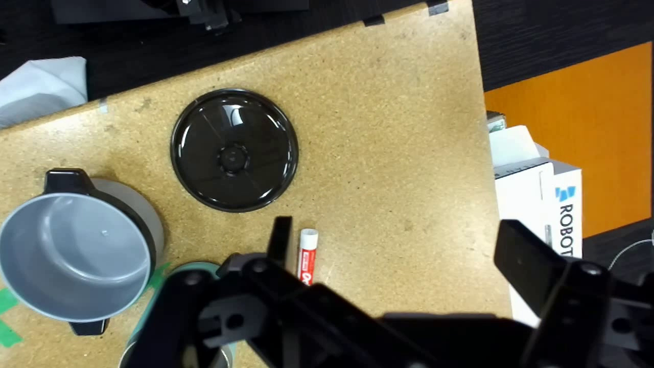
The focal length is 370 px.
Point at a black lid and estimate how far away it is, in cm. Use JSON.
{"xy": [235, 139], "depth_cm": 35.9}
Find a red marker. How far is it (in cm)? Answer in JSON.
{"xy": [307, 234], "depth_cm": 39.5}
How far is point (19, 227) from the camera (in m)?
0.339
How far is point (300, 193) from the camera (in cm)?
39.5
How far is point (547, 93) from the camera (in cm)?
117.4
